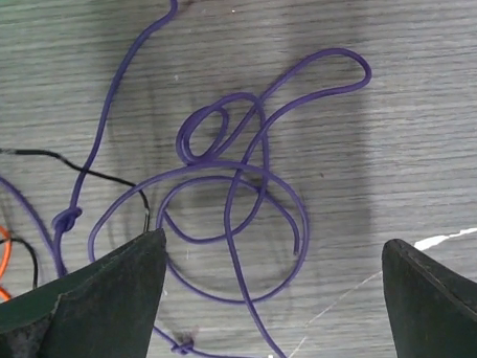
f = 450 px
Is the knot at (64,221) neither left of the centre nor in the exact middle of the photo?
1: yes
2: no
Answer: 2: no
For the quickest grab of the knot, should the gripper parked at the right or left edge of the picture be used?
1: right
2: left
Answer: 2: left
